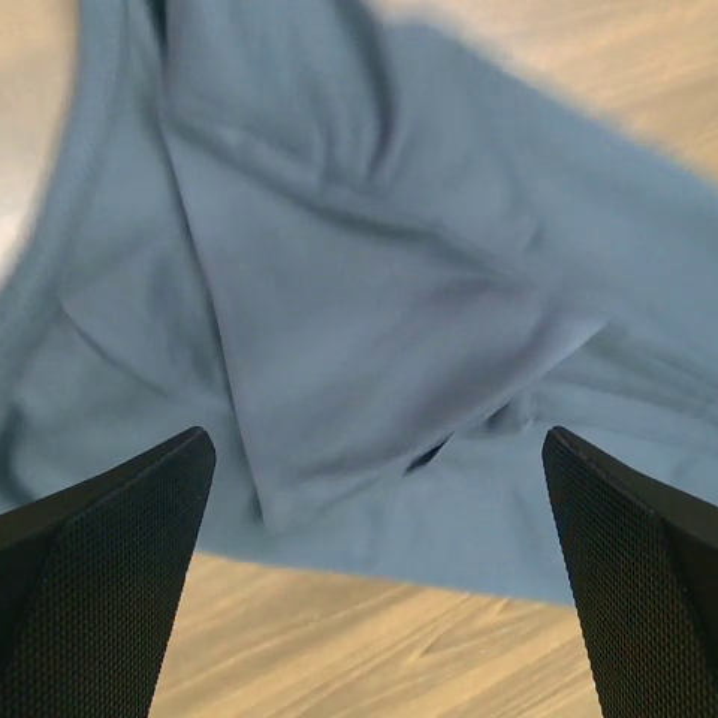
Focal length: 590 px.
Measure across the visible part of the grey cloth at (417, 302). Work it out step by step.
Real span ≈ 23.0 cm
Endpoints: (385, 575), (449, 38)
Span in pixels = √((449 − 385)² + (575 − 38)²) = 541 px
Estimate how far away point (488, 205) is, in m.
0.243
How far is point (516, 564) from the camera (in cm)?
29.8
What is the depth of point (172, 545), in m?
0.123
